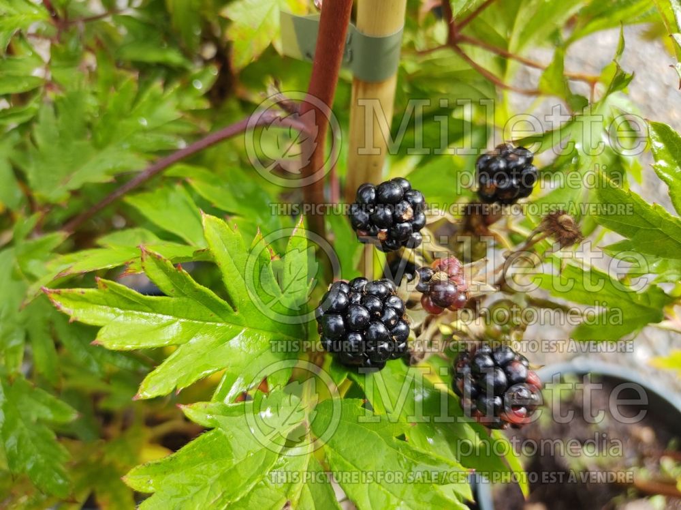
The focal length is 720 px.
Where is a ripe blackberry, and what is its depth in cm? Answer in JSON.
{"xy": [363, 322], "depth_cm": 15.4}
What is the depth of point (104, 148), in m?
0.221
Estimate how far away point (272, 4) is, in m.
0.201
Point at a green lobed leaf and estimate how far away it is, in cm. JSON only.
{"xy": [188, 316], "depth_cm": 15.9}
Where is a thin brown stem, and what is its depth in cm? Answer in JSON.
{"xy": [177, 158], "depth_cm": 20.7}
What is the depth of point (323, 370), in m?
0.178
